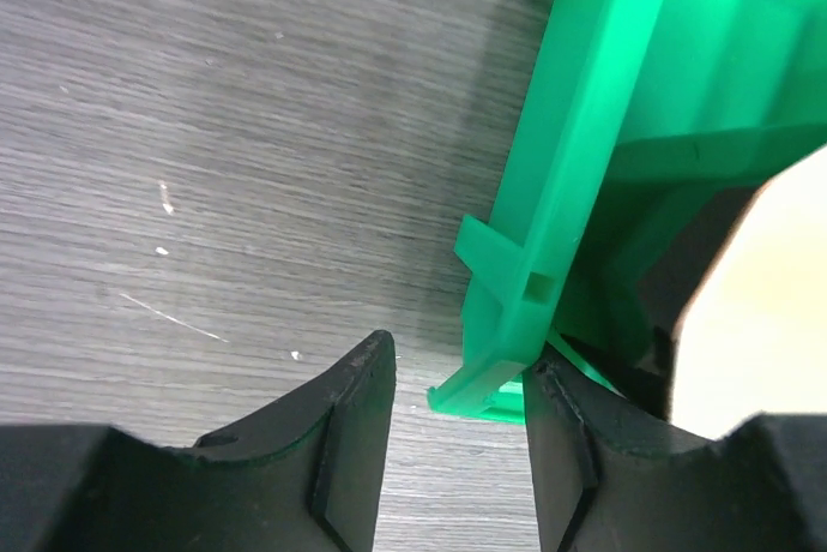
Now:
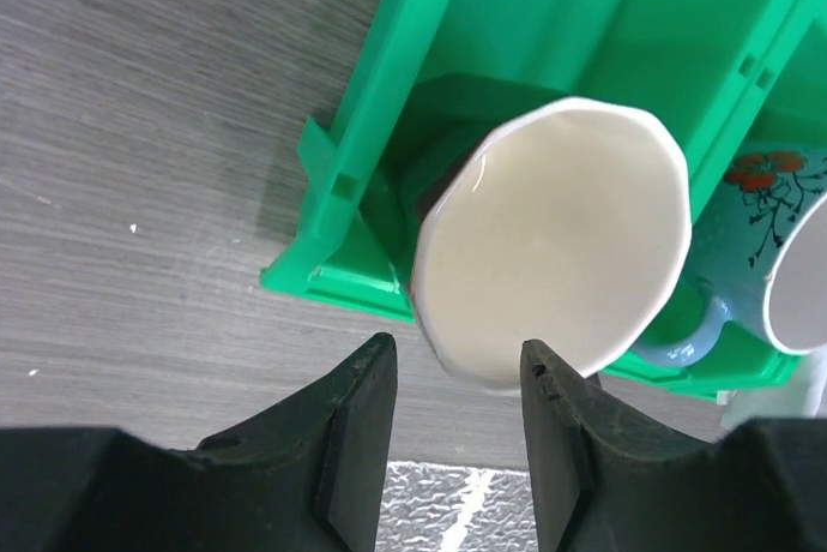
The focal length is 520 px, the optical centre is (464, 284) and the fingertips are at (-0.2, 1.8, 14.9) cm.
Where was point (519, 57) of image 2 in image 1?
[691, 109]
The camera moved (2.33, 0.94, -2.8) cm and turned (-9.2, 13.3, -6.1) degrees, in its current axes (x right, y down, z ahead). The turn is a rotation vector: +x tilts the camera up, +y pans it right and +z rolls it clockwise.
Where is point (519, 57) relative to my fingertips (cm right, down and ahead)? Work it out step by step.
In image 1: (691, 109)
Lens distortion: small
Without the rotation = (691, 109) rotated by (9.2, -13.3, 6.1) degrees = (589, 47)
Shift in x = 589 − 519 = 70 px
Pixels from centre = 589 − 464 = 125 px
Depth = (focal length × move right − pixels from centre × move ahead) / shift = (520 × 2.33 − 125 × (-2.8)) / 70 = (1211.6 − (-350)) / 70 = 1561.6 / 70 = 22.3 cm
Right of the camera = (x − centre x) × depth / focal length = (519 − 464) × 22.3 / 520 = 2.4 cm
Down from the camera = (y − centre y) × depth / focal length = (57 − 284) × 22.3 / 520 = -9.7 cm
Offset = (right, down, depth) − fingertips = (2.4, -9.7, 22.3) − (-0.2, 1.8, 14.9) = (2.6, -11.5, 7.4) cm
Between the fingers? no
